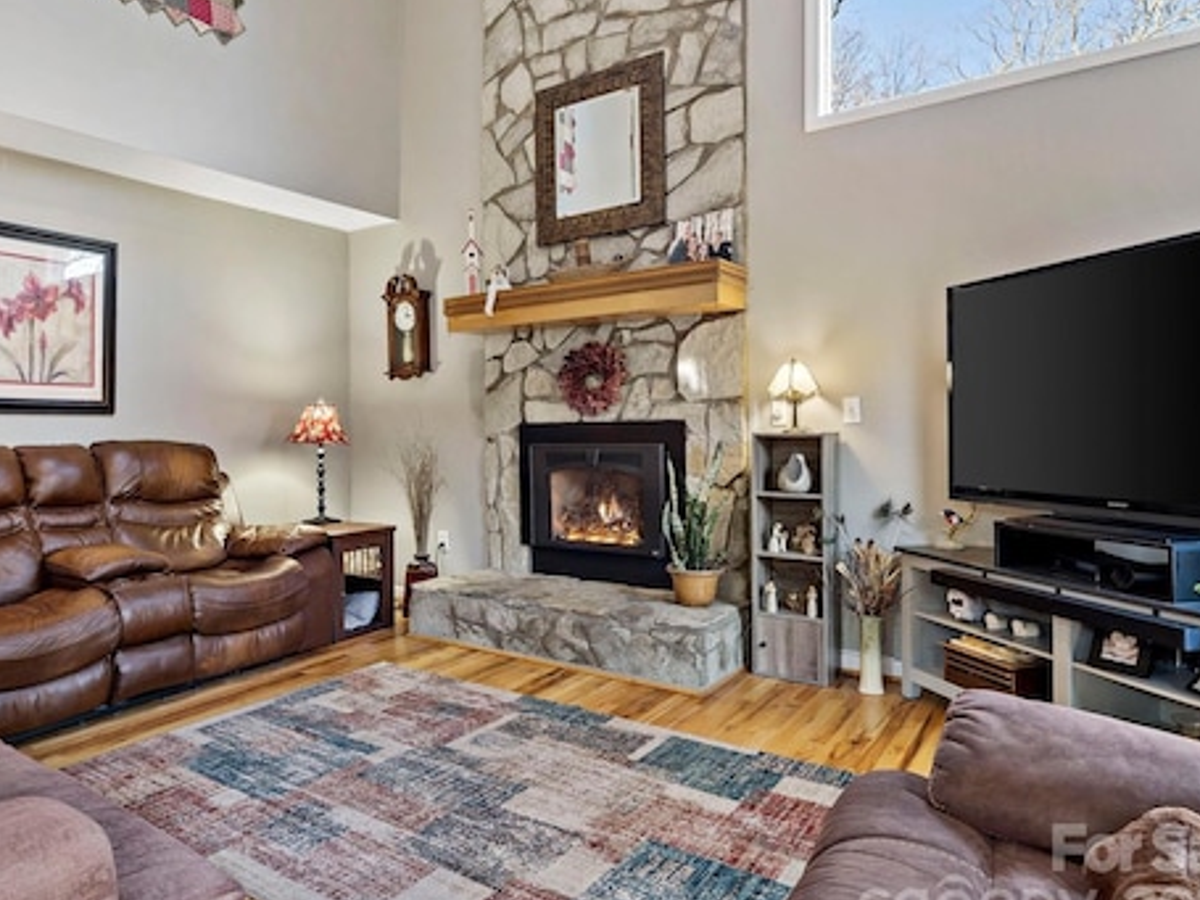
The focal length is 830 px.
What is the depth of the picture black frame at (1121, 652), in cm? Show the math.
Edges: (1092, 645), (1153, 659)
Real size ≈ 19.2 cm
Size in the image = √((1153 - 1092)² + (659 - 645)²) = 63 px
Depth = focal length · real size / size in the image = 830 · 19.2 / 63 = 253.0 cm
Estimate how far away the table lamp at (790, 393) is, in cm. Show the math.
Edges: (792, 357), (794, 429)
Real size ≈ 32.0 cm
Size in the image = √((794 - 792)² + (429 - 357)²) = 72 px
Depth = focal length · real size / size in the image = 830 · 32.0 / 72 = 368.9 cm
